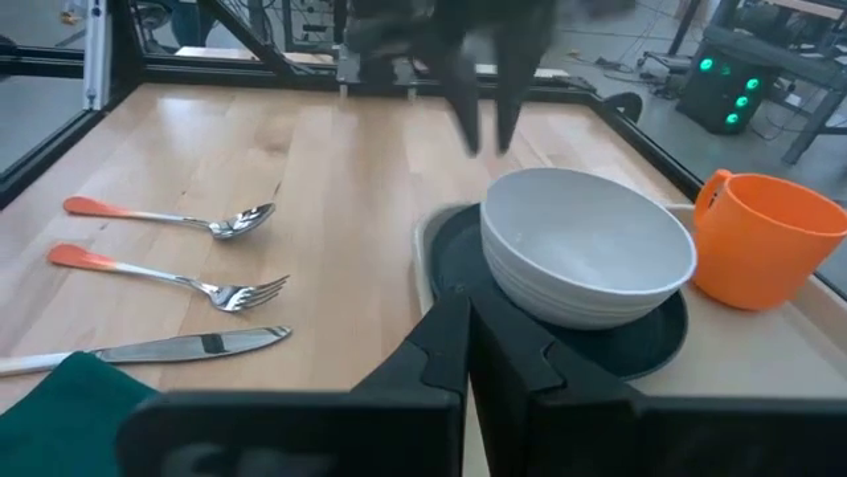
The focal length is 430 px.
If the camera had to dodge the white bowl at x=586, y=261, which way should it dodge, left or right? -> left
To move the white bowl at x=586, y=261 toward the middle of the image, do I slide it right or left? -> left
